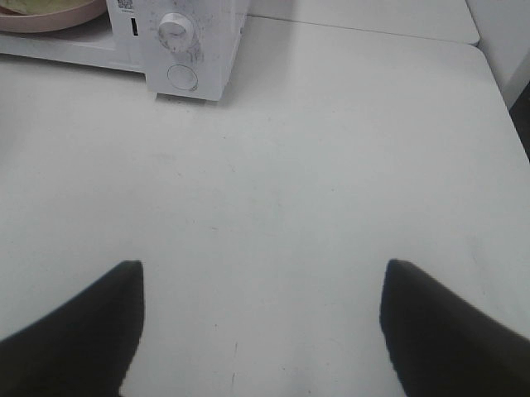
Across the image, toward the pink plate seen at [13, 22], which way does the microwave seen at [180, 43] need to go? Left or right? left
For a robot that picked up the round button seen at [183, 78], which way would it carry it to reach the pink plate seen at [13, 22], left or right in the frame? left
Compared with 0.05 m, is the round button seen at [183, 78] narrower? Yes
